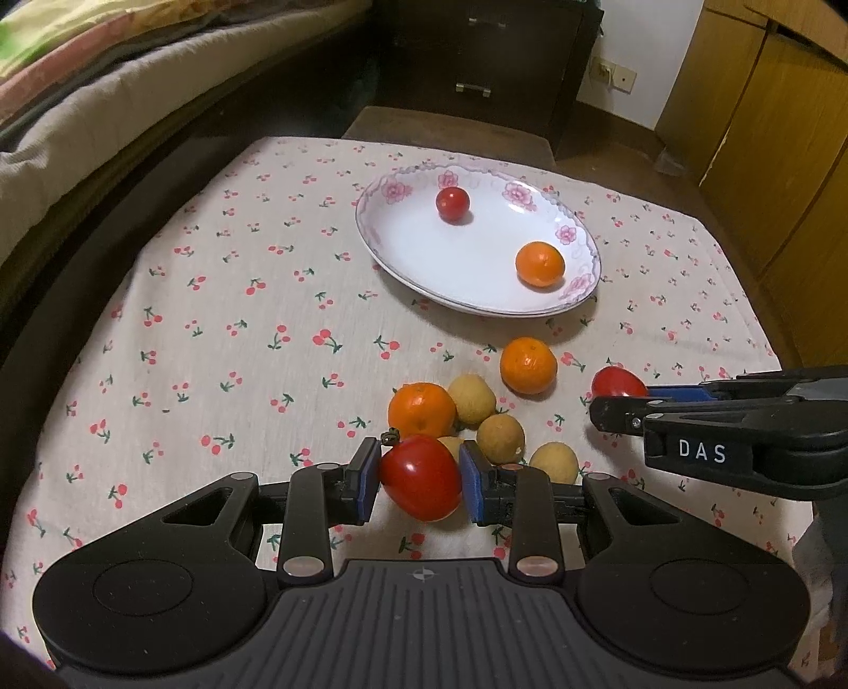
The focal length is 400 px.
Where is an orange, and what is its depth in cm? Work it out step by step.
Location: (528, 362)
Edges: (500, 365), (557, 365)
Apparent size = 557 - 500 = 57 px
Physical size ≈ 3.4 cm
Depth = focal length · physical size / apparent size = 400 · 3.4 / 57 = 23.9 cm
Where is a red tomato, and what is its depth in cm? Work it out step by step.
Location: (419, 472)
Edges: (393, 500), (453, 459)
Apparent size = √((453 - 393)² + (500 - 459)²) = 73 px
Physical size ≈ 2.7 cm
Depth = focal length · physical size / apparent size = 400 · 2.7 / 73 = 14.8 cm
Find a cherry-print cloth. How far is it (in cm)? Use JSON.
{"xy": [254, 341], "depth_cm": 22.8}
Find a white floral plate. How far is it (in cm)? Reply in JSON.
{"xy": [464, 264], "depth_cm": 28.8}
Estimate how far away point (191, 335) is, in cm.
22.2
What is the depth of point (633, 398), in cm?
16.9
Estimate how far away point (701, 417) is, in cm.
11.1
